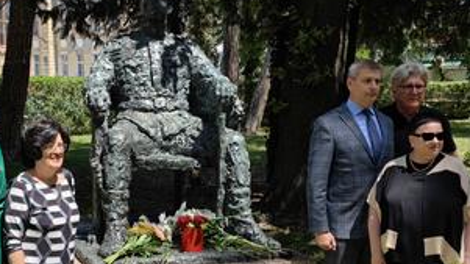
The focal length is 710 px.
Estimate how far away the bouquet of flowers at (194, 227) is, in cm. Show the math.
Edge pixels: (197, 209), (184, 252)
Real size ≈ 26.6 cm
Apparent size = √((197 - 184)² + (252 - 209)²) = 45 px
Depth = focal length × real size / apparent size = 710 × 26.6 / 45 = 419.7 cm
